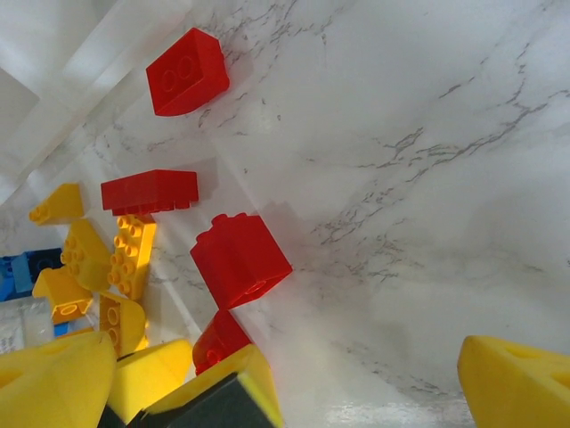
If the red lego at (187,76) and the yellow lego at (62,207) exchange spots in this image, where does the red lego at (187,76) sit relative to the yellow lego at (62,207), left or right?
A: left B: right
A
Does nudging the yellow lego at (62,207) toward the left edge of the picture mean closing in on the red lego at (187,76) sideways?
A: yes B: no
B
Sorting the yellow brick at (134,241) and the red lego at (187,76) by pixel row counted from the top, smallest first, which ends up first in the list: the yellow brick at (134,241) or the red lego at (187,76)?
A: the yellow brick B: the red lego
B
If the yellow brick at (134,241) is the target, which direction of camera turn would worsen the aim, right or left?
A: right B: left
A
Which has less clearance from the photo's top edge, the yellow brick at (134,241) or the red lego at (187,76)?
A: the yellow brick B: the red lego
B
